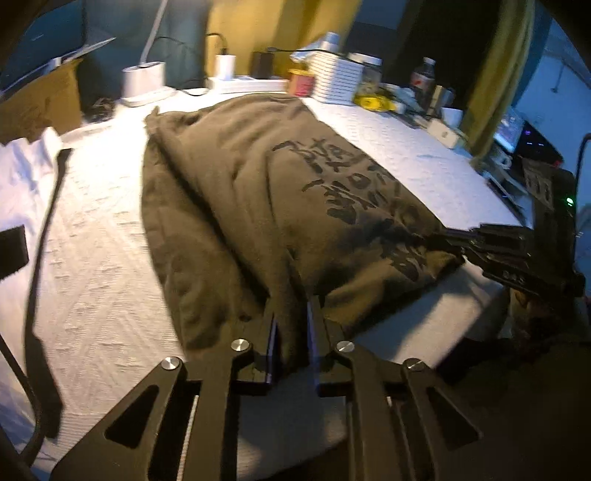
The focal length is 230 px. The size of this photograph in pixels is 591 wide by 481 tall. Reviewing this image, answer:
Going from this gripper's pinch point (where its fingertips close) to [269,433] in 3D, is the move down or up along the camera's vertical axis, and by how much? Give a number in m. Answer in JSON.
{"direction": "down", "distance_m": 0.068}

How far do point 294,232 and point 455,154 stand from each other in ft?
1.925

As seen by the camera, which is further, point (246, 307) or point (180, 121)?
point (180, 121)

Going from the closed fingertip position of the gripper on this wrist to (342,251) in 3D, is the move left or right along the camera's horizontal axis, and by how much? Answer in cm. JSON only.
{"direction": "right", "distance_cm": 3.2}

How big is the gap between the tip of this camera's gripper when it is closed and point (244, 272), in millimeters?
36

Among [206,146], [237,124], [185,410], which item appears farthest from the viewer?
[237,124]

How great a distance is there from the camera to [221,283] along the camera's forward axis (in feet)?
0.425

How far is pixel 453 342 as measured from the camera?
148 millimetres

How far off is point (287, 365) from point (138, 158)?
251 mm

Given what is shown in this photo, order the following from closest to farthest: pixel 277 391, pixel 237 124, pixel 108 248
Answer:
pixel 277 391, pixel 108 248, pixel 237 124

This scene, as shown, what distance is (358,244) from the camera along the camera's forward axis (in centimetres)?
15.4

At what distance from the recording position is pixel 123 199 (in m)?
0.160

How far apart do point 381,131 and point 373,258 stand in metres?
0.363

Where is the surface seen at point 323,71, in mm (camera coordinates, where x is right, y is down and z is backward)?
(67, -379, -388)

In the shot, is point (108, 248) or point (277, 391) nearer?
point (277, 391)

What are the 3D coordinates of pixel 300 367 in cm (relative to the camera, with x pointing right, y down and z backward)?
(0.4, 7.0, -11.6)

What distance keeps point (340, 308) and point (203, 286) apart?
82mm

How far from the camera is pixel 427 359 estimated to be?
135 millimetres

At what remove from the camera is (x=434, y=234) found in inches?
7.42

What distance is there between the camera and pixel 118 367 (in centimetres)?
8.9

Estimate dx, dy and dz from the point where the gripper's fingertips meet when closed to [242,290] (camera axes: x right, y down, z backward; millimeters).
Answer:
(-30, -8, 0)

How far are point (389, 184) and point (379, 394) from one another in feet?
0.697

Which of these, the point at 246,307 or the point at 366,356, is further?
the point at 246,307

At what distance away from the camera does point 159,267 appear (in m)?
0.131

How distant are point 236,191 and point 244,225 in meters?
0.033

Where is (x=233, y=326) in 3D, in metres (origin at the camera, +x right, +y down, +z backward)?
(-0.033, 0.045, -0.117)

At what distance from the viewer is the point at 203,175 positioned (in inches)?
6.52
